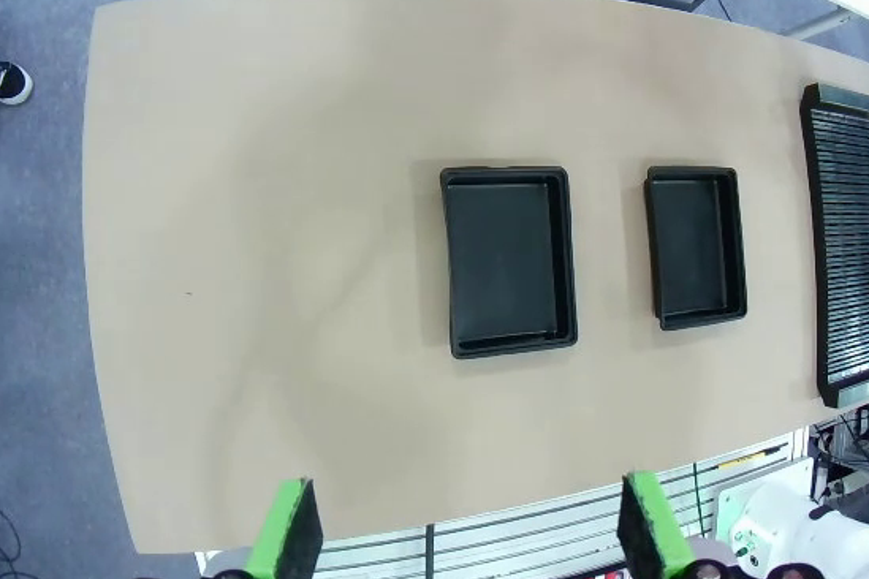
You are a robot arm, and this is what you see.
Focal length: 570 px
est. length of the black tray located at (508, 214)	18.7 cm
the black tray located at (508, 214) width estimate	12.8 cm
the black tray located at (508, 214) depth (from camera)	59.9 cm
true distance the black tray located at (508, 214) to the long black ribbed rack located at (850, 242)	55.8 cm
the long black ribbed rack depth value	73.1 cm
